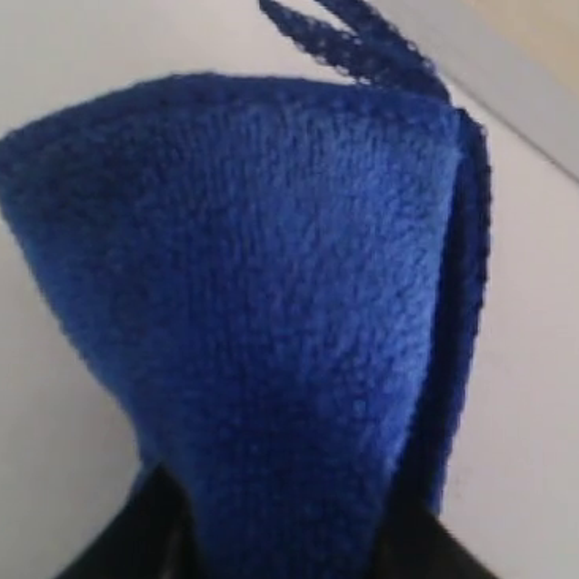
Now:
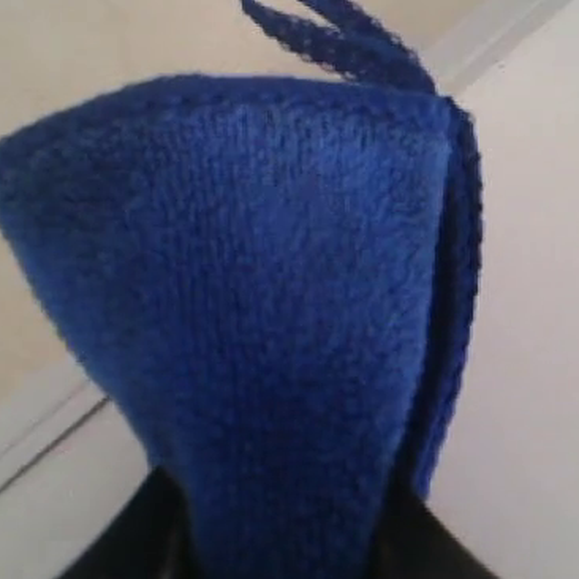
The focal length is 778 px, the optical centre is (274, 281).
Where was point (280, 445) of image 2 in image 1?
moved
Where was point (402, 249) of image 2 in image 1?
moved
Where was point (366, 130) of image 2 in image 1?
moved
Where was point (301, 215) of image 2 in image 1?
moved
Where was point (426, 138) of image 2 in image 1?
moved
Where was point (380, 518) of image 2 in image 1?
on the gripper
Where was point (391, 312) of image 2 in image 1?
moved
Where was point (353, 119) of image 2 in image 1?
moved
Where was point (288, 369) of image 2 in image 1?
moved
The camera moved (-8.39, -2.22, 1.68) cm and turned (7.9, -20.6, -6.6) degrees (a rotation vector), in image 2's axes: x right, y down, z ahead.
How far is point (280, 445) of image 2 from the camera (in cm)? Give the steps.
Same point in image 1: it moved, so can't triangulate
Depth ~ 8.6 cm
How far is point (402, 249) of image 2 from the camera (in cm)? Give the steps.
Same point in image 1: it moved, so can't triangulate
Depth ~ 8.8 cm
